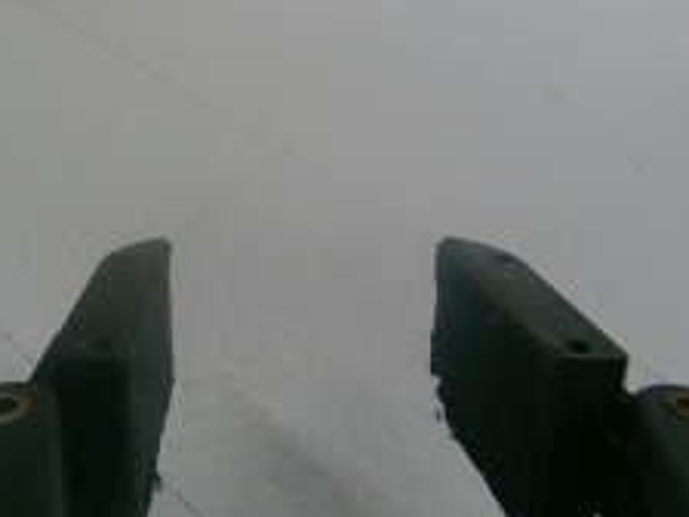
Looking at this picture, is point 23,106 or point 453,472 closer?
point 453,472

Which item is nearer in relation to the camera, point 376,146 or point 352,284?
point 352,284

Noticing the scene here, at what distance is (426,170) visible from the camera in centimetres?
19.7

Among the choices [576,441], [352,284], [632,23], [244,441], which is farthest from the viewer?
[632,23]

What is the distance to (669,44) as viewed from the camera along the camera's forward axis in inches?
10.29

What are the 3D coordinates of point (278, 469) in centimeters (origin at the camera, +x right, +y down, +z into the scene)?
(-1.3, 4.2, 13.3)

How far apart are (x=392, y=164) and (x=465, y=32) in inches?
3.12

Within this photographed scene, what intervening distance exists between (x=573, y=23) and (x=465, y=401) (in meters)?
0.210

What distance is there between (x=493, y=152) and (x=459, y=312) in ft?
0.399

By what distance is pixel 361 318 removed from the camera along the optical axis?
160mm

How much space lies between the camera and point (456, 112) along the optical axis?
21.6 centimetres

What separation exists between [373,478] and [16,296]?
0.292ft

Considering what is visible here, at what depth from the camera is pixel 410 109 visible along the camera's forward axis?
8.42 inches

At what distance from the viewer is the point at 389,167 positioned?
0.639 ft

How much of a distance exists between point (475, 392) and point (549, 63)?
18.1 centimetres

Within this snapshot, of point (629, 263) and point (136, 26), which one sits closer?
point (629, 263)

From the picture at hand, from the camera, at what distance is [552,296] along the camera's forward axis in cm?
8.6

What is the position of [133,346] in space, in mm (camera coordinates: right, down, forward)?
(-24, 10, 72)

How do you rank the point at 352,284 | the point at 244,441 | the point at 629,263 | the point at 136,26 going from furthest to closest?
the point at 136,26 → the point at 629,263 → the point at 352,284 → the point at 244,441

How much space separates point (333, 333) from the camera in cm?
15.6

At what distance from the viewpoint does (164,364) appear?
3.55 inches

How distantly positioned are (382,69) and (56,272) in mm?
127

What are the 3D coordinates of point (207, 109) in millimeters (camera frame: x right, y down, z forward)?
(-41, -45, 198)
